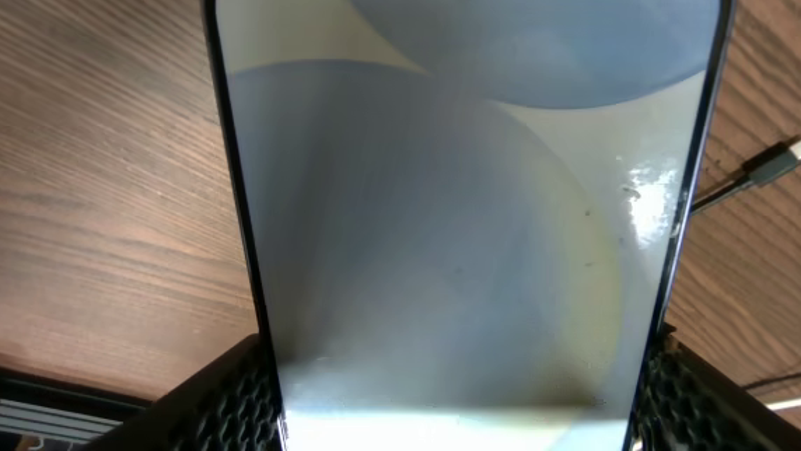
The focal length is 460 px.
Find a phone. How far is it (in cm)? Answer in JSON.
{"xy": [467, 93], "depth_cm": 6.5}
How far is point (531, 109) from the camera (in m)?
0.066
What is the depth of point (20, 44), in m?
0.162
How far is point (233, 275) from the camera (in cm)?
25.8
